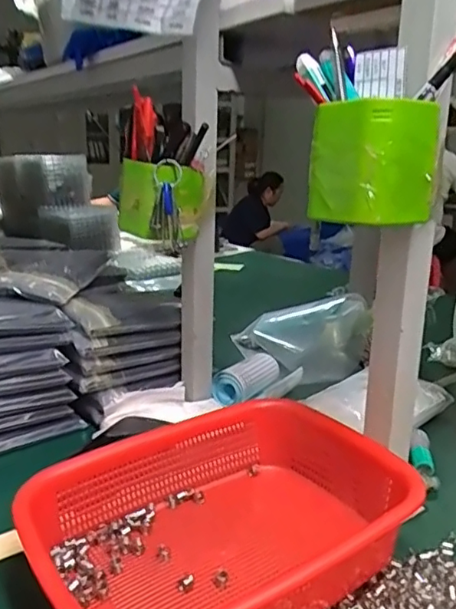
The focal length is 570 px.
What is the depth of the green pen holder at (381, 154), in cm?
40.0
